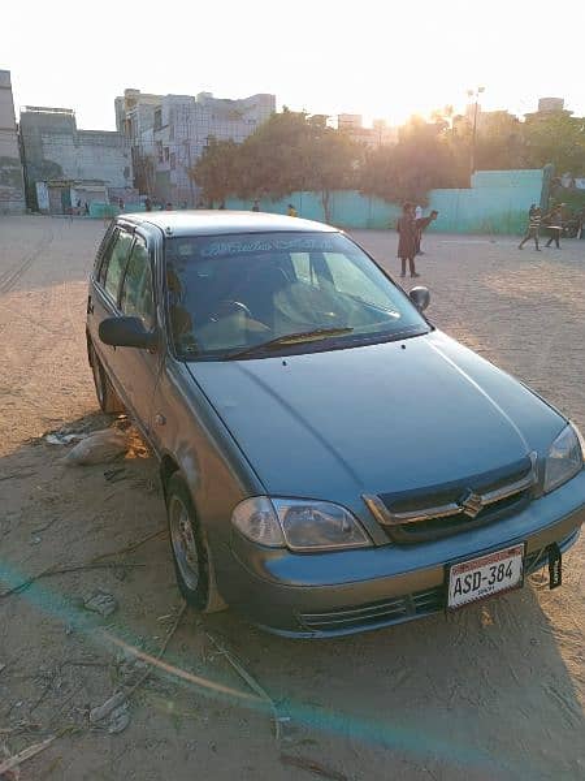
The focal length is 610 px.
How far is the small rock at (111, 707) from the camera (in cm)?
225.4
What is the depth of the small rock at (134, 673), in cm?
242.6
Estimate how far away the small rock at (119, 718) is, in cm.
220.3
